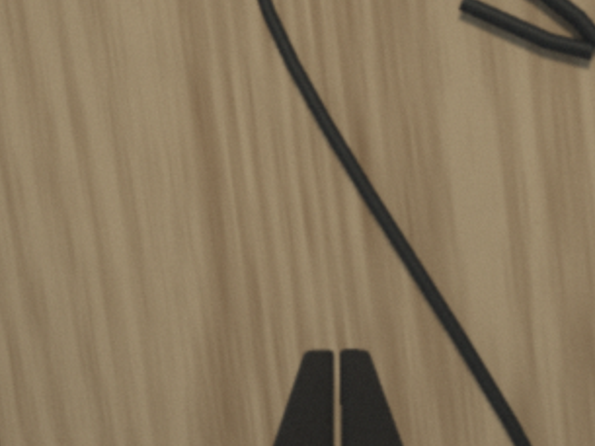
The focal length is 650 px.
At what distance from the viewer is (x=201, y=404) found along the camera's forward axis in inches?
11.78

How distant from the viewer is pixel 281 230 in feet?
0.895

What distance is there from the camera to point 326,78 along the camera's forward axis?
25.6cm

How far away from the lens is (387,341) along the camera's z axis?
262 mm

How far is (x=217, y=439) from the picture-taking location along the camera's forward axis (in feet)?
0.980
